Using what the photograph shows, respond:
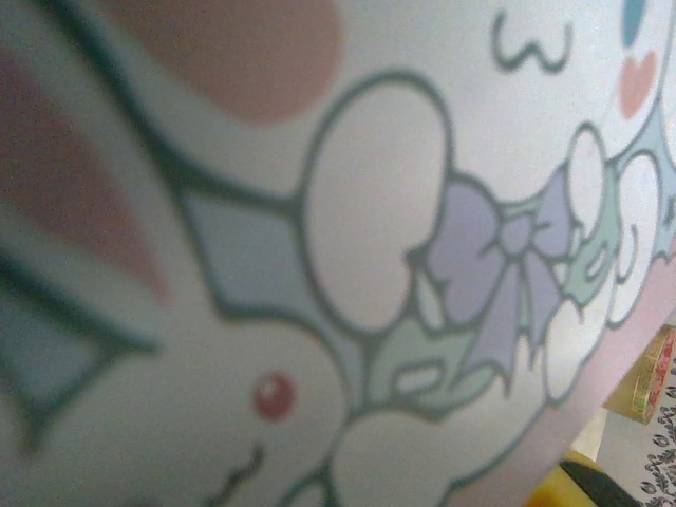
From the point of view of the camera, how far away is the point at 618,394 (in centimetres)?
37.7

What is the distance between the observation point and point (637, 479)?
1.604 ft

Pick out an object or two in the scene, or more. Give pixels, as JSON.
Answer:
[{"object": "cartoon tin", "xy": [370, 211]}]

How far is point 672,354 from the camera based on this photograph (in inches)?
16.36

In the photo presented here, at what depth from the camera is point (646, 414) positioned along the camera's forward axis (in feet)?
1.212

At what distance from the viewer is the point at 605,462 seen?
0.510 m
